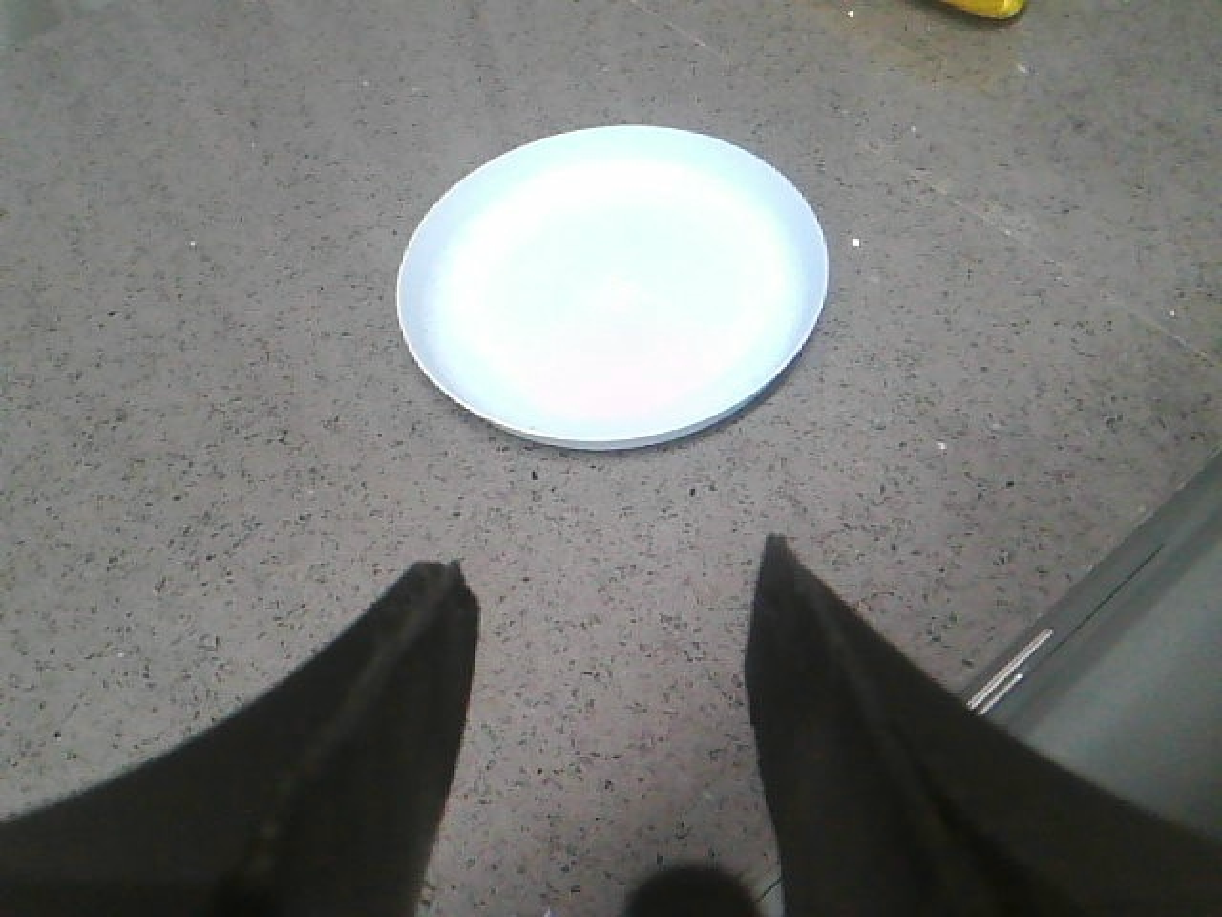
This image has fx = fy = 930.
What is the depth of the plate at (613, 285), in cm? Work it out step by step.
Physical span ≈ 18.0 cm
Opposite edges: (398, 287), (825, 287)
Span in pixels = 825 - 398 = 427 px
Depth = focal length × physical span / span in pixels = 930 × 18.0 / 427 = 39.2 cm
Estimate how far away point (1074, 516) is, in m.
0.334
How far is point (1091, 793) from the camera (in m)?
0.072
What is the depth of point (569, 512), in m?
0.351
